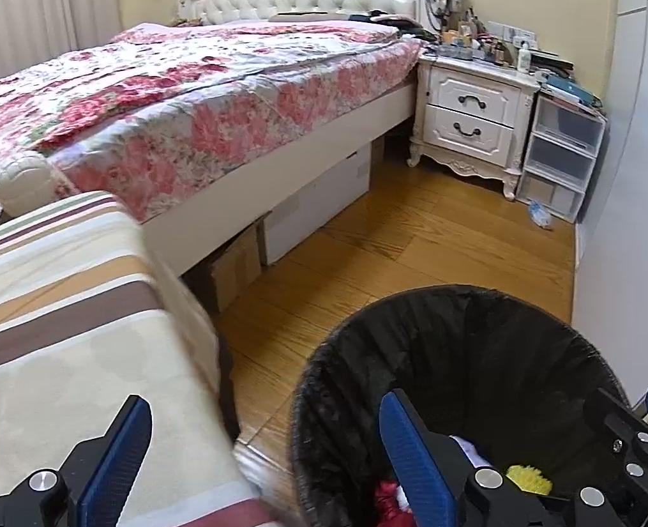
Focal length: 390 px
In terms of distance from the camera, does pixel (147, 362) exceed pixel (509, 133)?
no

Would you say the striped cloth-covered table at (80, 319) lies more than 40 cm from where the camera is?
no

Looking at this photo, what's the depth of the wood floor at (387, 268)?
About 125.4 cm.

Give me the depth of pixel (309, 180).
The depth is 117.3 cm.

I need the actual distance from pixel (309, 180) to pixel (495, 234), not the on-screen one.
Around 78.1 cm.

Which is nearer in depth, pixel (495, 234) or pixel (334, 312)?
I'd say pixel (334, 312).

Camera-to-pixel (325, 150) range?
That's 118.8 cm.

